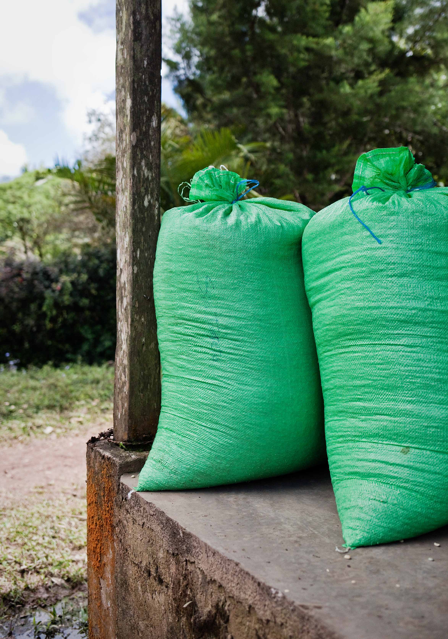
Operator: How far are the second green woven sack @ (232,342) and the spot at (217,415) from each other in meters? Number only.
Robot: 0.18
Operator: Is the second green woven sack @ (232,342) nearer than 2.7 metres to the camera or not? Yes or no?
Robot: Yes
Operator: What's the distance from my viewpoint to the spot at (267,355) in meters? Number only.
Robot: 1.72
